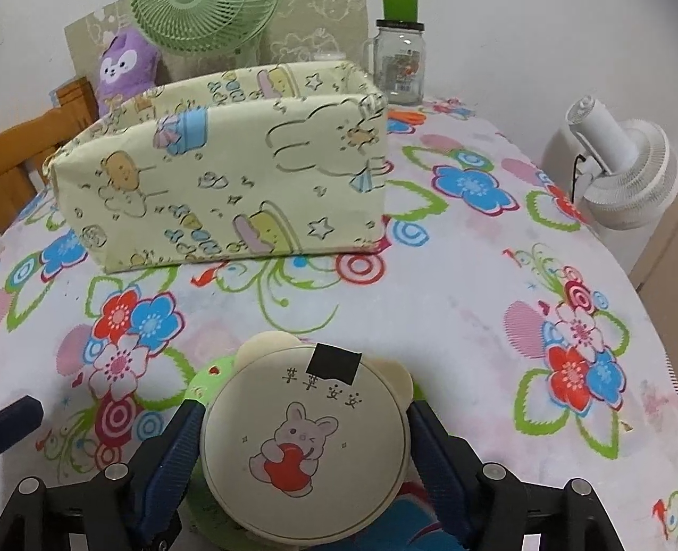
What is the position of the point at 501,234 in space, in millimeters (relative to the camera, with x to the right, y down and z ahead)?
(121, -33, 222)

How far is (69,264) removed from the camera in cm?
20.9

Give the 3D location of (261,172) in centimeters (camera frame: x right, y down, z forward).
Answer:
(-3.7, -5.1, 15.2)

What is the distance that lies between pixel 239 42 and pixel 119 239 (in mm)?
331

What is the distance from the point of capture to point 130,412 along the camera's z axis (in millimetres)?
127

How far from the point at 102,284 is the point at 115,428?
0.371 ft

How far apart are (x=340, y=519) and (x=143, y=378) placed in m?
0.12

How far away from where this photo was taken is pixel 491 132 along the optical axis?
15.48 inches

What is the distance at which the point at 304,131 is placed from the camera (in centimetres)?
13.9

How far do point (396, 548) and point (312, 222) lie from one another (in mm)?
161

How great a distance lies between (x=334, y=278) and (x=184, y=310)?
3.49 inches

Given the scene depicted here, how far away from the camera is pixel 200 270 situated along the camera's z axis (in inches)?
7.65

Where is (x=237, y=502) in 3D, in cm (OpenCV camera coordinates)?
(-3.1, 7.1, 8.2)

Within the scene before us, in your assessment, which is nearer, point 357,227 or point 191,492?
point 191,492

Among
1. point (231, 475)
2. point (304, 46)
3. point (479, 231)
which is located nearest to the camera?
point (231, 475)

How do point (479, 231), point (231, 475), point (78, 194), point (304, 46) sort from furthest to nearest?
point (304, 46) → point (479, 231) → point (78, 194) → point (231, 475)

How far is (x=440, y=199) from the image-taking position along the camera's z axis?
25.1 centimetres

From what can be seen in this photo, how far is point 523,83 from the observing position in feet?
1.75

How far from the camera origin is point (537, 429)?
0.12 meters

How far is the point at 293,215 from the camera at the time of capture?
0.566 feet

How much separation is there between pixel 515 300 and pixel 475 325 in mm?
38

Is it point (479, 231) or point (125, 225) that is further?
point (479, 231)

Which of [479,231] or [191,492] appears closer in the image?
[191,492]
